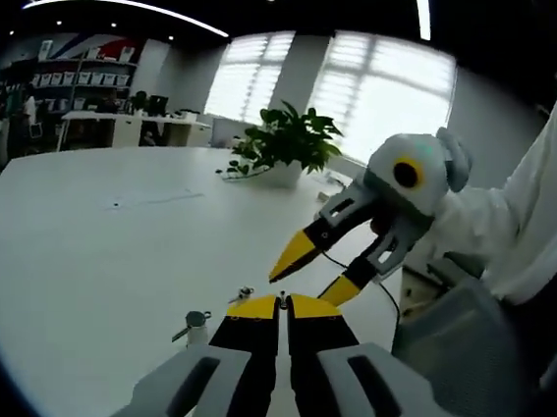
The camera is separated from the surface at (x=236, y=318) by 0.085 m.
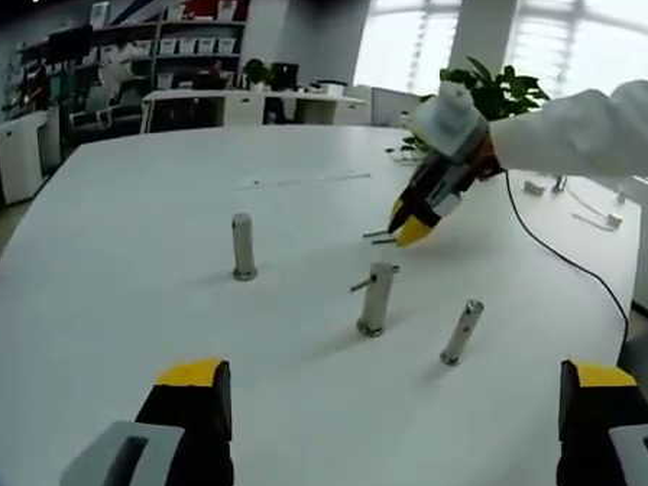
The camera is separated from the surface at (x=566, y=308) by 0.289 m.
